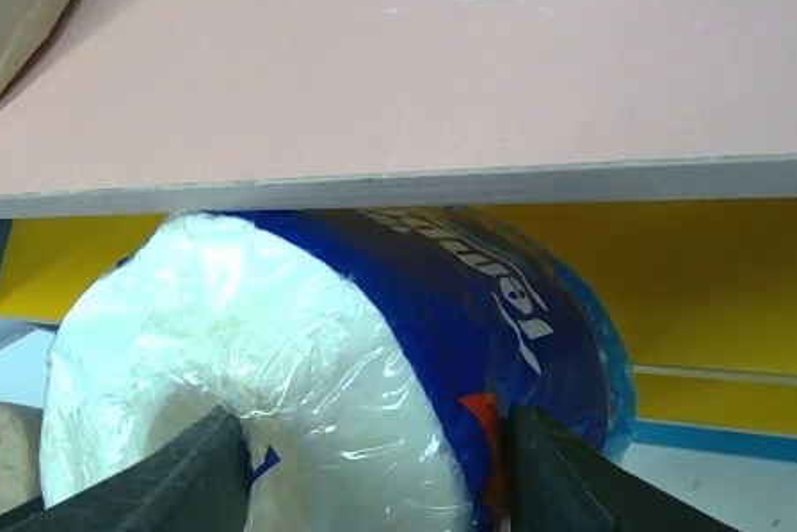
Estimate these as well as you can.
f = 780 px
[request] Across the image, toward the blue-and-white Tempo paper towel roll, which way does the pink top board at x=639, y=38 need to go? Left or right?
A: left
B: right
[reply] A
[request] Picture-wise, is the blue-and-white Tempo paper towel roll up or down from the pink top board at x=639, y=38?
A: down
B: up
[reply] A
